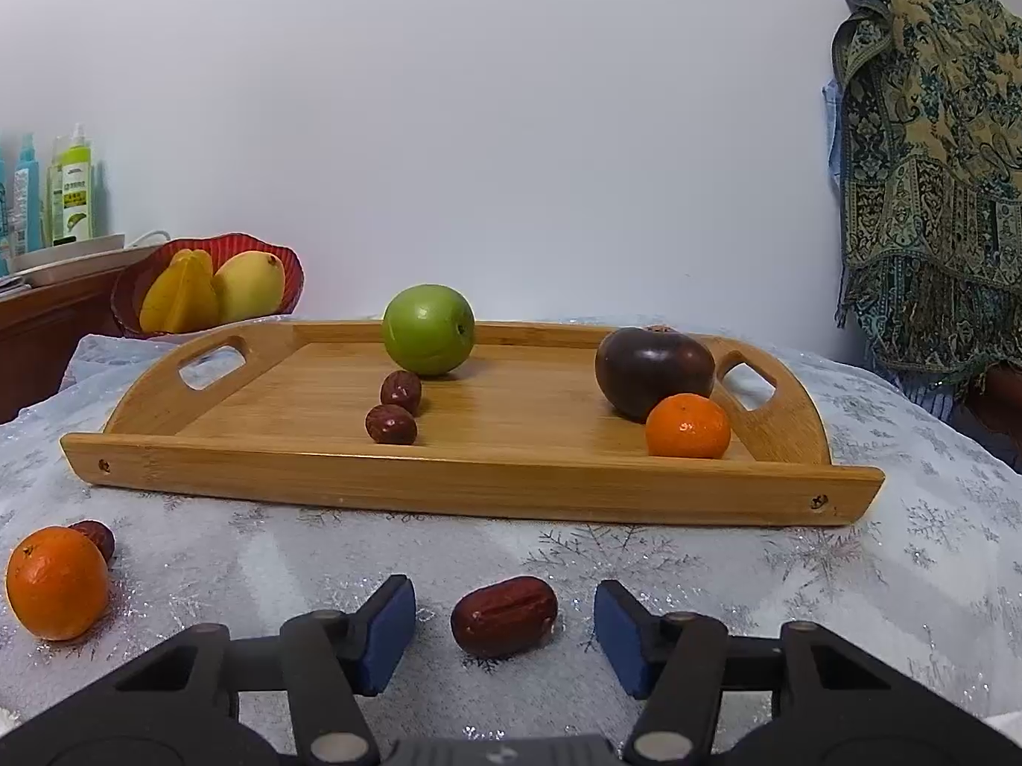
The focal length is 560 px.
Work out how long the red date at [500, 619] is. In mm, please. Roughly is fine. Spell it out.
Answer: Thirty-one millimetres.
How do the wooden tray and the red date at [500, 619] compare, which is closer to the camera?
Answer: The red date.
Which one is closer up, the green apple or the dark fruit at [640, 368]?
Answer: The dark fruit.
